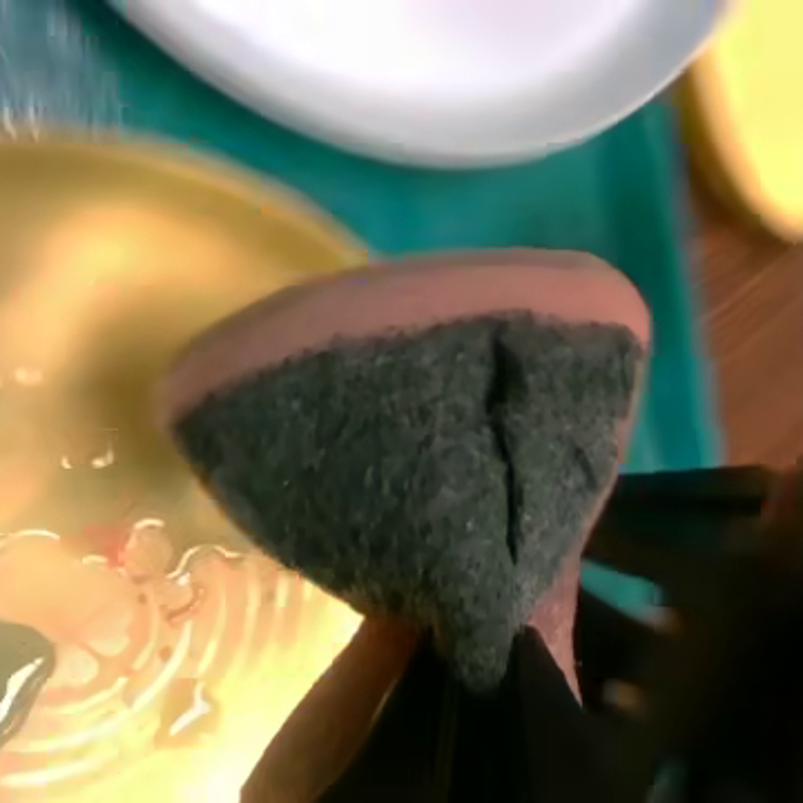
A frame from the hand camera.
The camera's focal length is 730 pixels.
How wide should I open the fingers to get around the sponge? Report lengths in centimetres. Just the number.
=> 5.9
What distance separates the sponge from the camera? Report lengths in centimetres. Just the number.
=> 8.8
